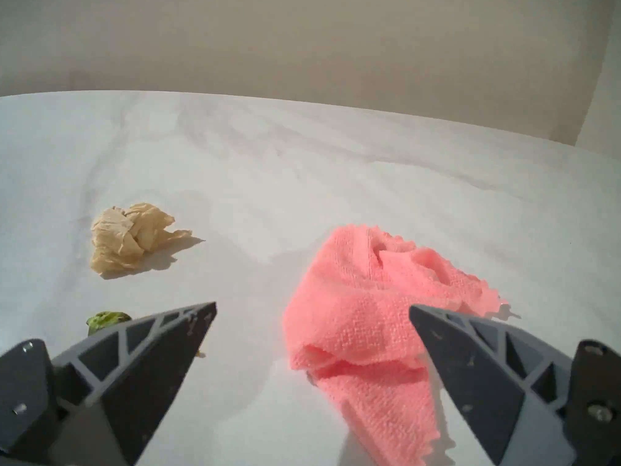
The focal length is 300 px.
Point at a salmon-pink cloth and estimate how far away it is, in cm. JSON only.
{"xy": [350, 334], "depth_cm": 15.3}
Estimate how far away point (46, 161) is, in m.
0.35
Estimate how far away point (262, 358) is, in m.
0.17
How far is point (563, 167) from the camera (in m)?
0.51
